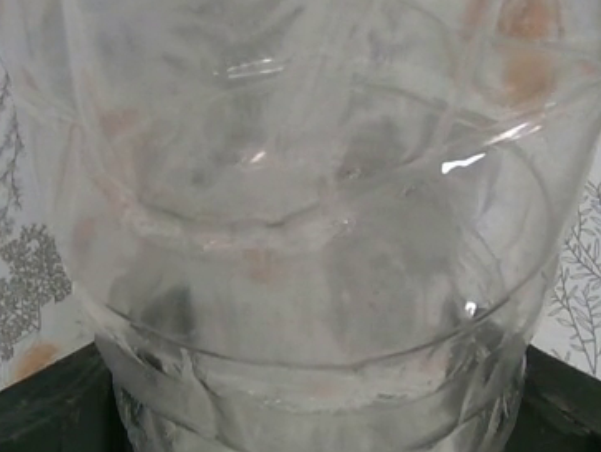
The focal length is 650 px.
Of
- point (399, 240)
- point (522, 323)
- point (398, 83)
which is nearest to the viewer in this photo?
point (522, 323)

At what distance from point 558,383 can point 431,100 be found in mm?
282

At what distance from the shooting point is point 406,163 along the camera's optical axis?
0.351 meters

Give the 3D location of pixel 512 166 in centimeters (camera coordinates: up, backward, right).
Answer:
(3.1, -33.1, 10.9)

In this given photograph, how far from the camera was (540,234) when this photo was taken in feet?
1.019

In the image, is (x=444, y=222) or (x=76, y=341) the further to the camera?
(x=76, y=341)

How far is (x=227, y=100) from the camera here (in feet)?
1.217

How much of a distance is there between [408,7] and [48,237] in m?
0.249

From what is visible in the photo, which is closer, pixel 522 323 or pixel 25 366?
pixel 522 323

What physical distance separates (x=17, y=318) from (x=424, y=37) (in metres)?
0.285

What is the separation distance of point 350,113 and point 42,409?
11.73 inches

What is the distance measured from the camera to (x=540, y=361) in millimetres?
101

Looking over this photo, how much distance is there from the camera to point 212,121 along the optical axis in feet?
1.208

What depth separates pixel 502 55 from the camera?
34.5 centimetres

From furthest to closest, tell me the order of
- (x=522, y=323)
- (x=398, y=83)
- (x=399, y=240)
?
(x=398, y=83), (x=399, y=240), (x=522, y=323)

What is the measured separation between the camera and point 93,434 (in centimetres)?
9.0

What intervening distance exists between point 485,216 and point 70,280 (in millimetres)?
235

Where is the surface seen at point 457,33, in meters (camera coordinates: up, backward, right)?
(0.106, -0.357, 0.087)

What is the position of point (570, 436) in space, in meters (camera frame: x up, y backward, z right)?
(-0.024, -0.072, 0.030)

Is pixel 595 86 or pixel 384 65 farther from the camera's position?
pixel 384 65

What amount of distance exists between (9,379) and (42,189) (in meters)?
0.113

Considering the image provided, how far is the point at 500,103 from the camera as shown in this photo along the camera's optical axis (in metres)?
0.340

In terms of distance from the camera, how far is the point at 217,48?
1.238ft
